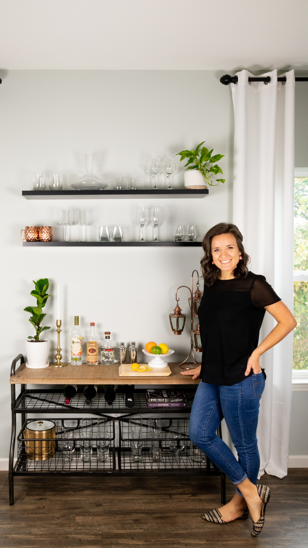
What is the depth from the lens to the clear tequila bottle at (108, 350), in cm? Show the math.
Edges: (107, 331), (107, 365)
Real span across the line of sight ≈ 23.1 cm
Span in pixels = 365 − 331 = 34 px
Focal length ≈ 380 px
Distance = focal length × real span / span in pixels = 380 × 23.1 / 34 = 258.2 cm
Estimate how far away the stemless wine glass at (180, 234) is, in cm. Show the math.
Edges: (179, 224), (179, 241)
Real span across the line of sight ≈ 11.6 cm
Span in pixels = 241 − 224 = 17 px
Distance = focal length × real span / span in pixels = 380 × 11.6 / 17 = 259.3 cm
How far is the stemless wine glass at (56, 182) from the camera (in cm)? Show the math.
Edges: (55, 172), (55, 190)
Real span across the line of sight ≈ 11.7 cm
Span in pixels = 190 − 172 = 18 px
Distance = focal length × real span / span in pixels = 380 × 11.7 / 18 = 247.0 cm
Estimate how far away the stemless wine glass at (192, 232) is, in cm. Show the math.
Edges: (190, 224), (191, 241)
Real span across the line of sight ≈ 11.6 cm
Span in pixels = √((191 − 190)² + (241 − 224)²) = 17 px
Distance = focal length × real span / span in pixels = 380 × 11.6 / 17 = 259.3 cm
